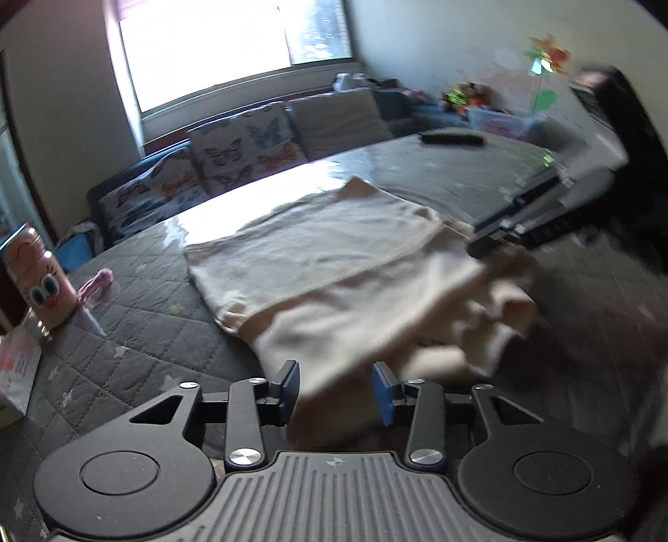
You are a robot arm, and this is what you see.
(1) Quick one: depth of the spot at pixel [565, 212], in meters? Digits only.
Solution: 0.148
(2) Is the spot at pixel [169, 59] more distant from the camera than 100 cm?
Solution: yes
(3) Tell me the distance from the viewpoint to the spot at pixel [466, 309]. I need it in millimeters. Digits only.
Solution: 207
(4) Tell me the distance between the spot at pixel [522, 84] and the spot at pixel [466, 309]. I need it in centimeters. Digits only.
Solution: 192.7
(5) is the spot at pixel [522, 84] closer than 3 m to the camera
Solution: yes
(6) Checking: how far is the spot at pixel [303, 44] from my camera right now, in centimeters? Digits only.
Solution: 220.6
